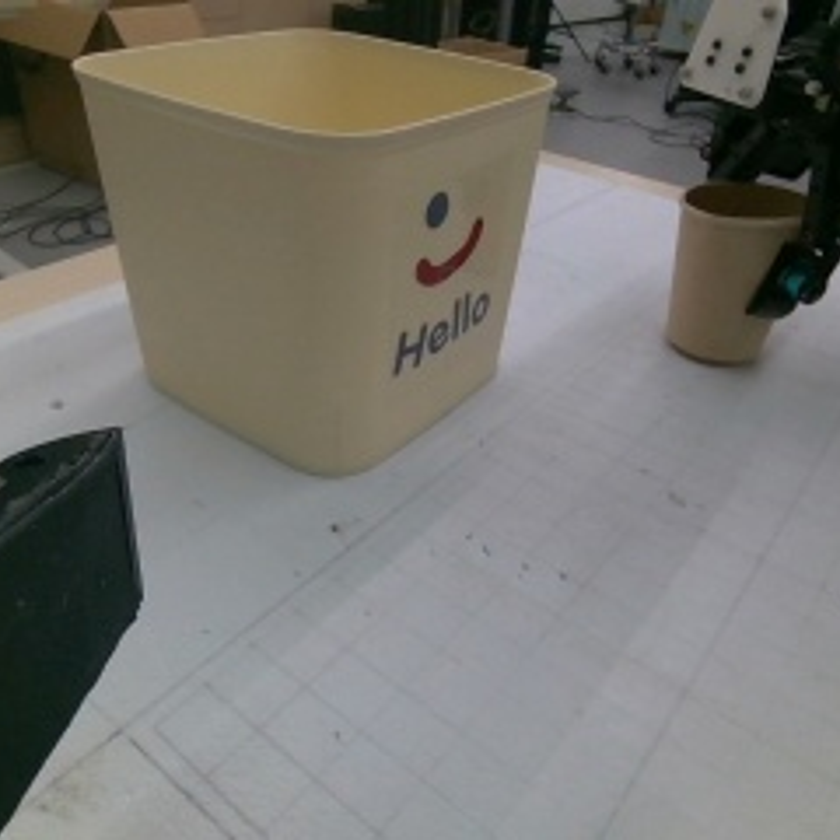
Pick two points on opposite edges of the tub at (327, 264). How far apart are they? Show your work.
Actual size ≈ 18.1 cm
Opposite edges: (111, 210), (513, 287)
Size in the image = √((513 − 111)² + (287 − 210)²) = 409 px
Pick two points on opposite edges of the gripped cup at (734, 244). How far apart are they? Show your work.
Actual size ≈ 9.9 cm
Opposite edges: (712, 361), (747, 182)
Size in the image = √((747 − 712)² + (361 − 182)²) = 182 px
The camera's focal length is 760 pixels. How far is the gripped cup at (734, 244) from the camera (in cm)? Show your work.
Depth = focal length × actual size / size in the image = 760 × 9.9 / 182 = 41.3 cm
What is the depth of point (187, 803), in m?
0.209
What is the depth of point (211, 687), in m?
0.240
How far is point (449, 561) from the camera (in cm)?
29.5
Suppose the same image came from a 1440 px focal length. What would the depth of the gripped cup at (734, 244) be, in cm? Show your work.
Depth = focal length × actual size / size in the image = 1440 × 9.9 / 182 = 78.3 cm
